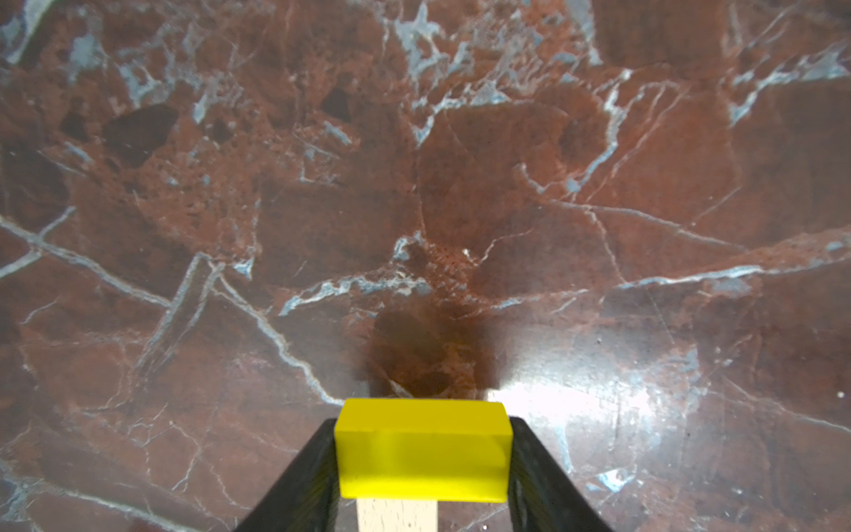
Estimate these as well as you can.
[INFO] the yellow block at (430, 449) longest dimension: 2.0 inches
